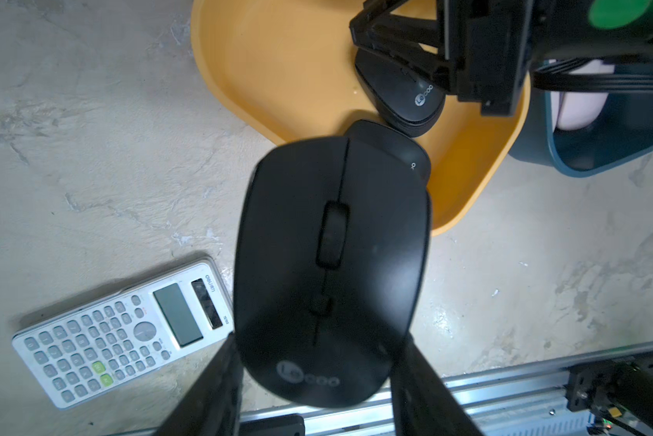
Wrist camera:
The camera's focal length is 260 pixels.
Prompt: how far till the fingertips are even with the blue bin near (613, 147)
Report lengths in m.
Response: approx. 0.196 m

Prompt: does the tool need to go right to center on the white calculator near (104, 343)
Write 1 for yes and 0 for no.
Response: 0

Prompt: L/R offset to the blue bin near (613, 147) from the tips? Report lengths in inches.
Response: right 11.6 in

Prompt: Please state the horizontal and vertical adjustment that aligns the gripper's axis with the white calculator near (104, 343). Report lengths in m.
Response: left 0.189 m / down 0.116 m

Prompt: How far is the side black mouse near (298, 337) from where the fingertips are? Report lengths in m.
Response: approx. 0.026 m

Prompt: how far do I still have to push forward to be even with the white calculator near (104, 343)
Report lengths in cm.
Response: approx. 8.8 cm

